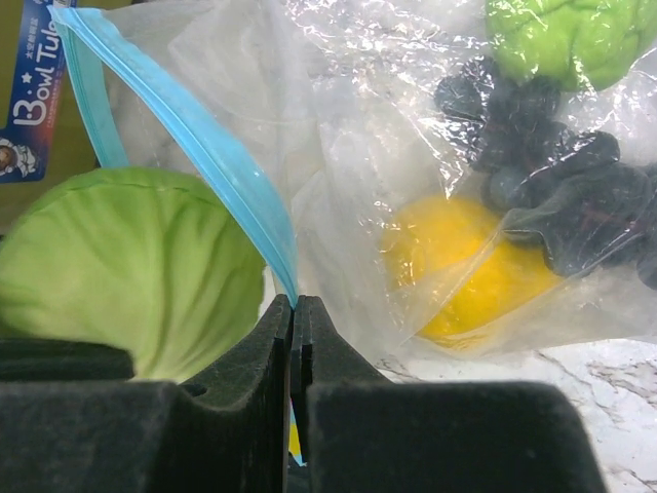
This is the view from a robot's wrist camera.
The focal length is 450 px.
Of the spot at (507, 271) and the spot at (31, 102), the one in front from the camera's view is the spot at (507, 271).
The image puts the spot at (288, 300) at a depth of 13.3 centimetres.
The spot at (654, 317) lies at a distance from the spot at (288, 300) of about 19.1 centimetres.
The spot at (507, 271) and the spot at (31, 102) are 26.6 centimetres apart.
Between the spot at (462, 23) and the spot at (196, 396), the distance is 22.4 centimetres.
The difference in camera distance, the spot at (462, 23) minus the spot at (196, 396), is 15.5 centimetres.
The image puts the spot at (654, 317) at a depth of 21.8 centimetres.
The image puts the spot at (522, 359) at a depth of 24.6 centimetres.
